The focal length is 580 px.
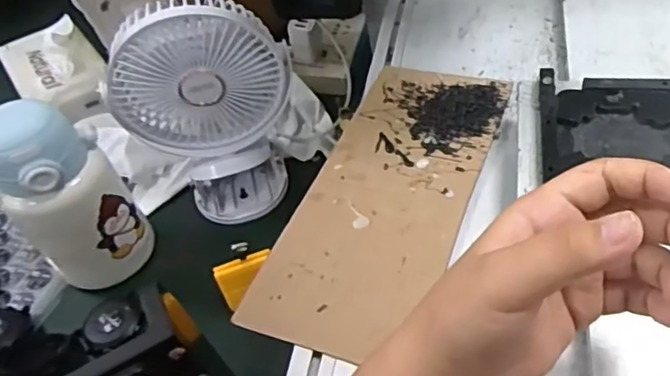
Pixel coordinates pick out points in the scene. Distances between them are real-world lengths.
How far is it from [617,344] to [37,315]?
1.657 feet

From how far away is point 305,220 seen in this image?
1.344ft

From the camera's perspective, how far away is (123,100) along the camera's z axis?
1.843ft

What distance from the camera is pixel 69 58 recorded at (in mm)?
741

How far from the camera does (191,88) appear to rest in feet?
1.799

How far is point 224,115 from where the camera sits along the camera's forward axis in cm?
60.1

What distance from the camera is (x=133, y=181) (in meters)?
0.660

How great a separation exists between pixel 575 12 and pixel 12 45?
2.212 ft

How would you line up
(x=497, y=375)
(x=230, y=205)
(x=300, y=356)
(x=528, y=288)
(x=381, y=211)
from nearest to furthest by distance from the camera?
(x=528, y=288) → (x=497, y=375) → (x=300, y=356) → (x=381, y=211) → (x=230, y=205)

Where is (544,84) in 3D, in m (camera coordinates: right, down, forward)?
(0.148, -0.073, 0.386)

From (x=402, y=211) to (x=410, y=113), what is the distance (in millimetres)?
94

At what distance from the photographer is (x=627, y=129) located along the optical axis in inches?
13.79

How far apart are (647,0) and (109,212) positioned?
0.504 m

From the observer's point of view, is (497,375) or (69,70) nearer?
(497,375)

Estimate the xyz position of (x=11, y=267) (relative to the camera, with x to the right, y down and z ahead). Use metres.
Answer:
(-0.301, 0.072, 0.632)

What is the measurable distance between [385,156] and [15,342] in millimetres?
354

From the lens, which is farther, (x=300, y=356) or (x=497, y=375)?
(x=300, y=356)

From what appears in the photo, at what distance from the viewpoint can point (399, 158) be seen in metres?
0.430

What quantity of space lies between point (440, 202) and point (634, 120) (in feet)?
0.463

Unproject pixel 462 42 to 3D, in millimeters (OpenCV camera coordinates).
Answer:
(116, -132, 506)

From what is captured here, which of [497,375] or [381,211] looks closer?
[497,375]

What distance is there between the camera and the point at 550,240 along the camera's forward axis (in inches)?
7.76

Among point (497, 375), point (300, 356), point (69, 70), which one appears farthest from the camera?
point (69, 70)
